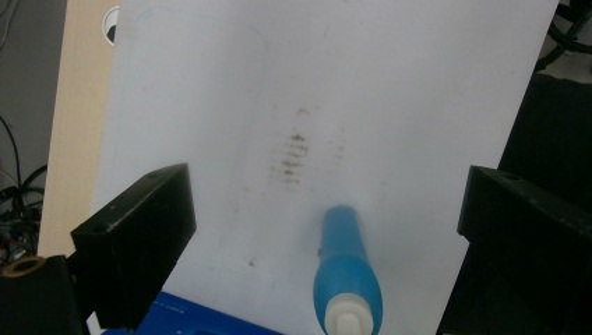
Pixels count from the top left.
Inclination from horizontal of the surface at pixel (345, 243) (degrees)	87
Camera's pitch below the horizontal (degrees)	80
